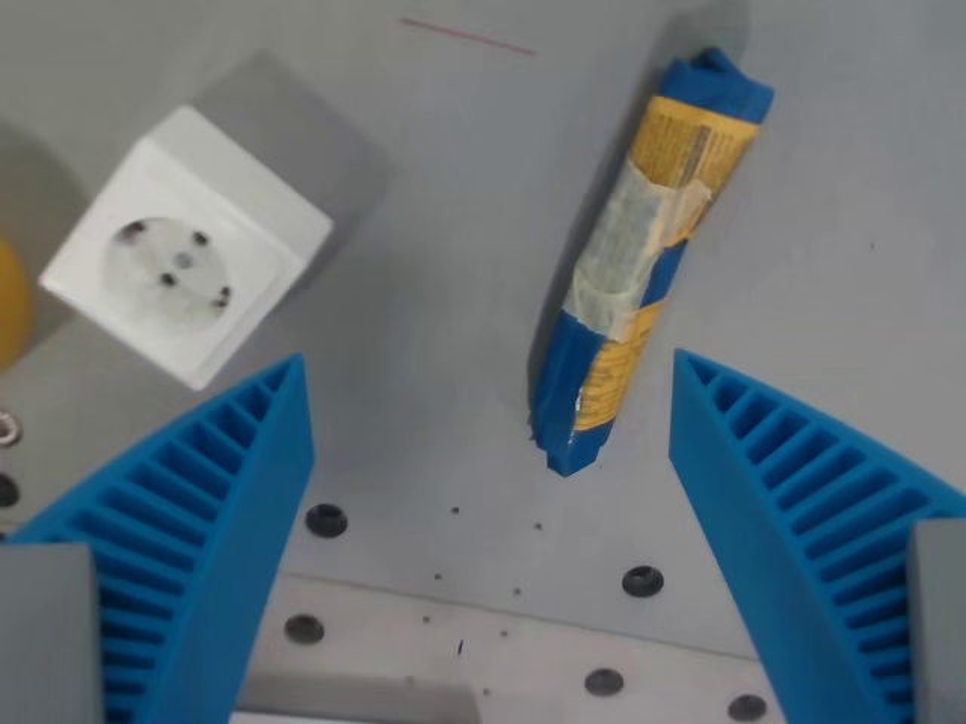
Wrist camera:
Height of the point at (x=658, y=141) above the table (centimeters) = 2.3
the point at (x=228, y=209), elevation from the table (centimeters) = 4.7
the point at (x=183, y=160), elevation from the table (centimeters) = 4.1
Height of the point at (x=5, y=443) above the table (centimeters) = 0.0
